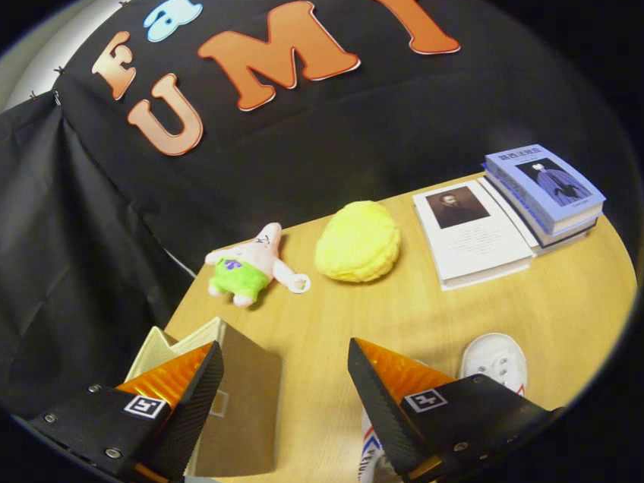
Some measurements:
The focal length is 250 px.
<question>I want to know how far the white book at pixel [471, 234] is from the camera.
1: 6 inches 2: 9 inches 3: 24 inches 4: 15 inches</question>
<answer>4</answer>
<question>depth of the pink starfish plush toy at pixel [250, 266]
1: 20 inches 2: 13 inches 3: 28 inches</question>
<answer>1</answer>
<question>Between the white book at pixel [471, 234] and the cardboard storage box at pixel [235, 406], how far is it?
1: 18 inches 2: 28 inches</question>
<answer>1</answer>
<question>Is the cardboard storage box at pixel [235, 406] in excess of 3.8 inches from the lens?
1: No 2: Yes</question>
<answer>2</answer>
<question>What is the depth value of the round yellow plush at pixel [358, 242]?
1: 16 inches 2: 22 inches</question>
<answer>1</answer>
<question>So how far away from us is point [310, 187] in this picture?
1: 29 inches 2: 44 inches 3: 19 inches</question>
<answer>1</answer>
<question>What's the straight distance from the pink starfish plush toy at pixel [250, 266] over to the round yellow plush at pixel [358, 242]?
1: 9 inches 2: 3 inches 3: 5 inches</question>
<answer>1</answer>
<question>Measured from the camera, is point [343, 314] farther than point [243, 192]?
1: No 2: Yes</question>
<answer>1</answer>
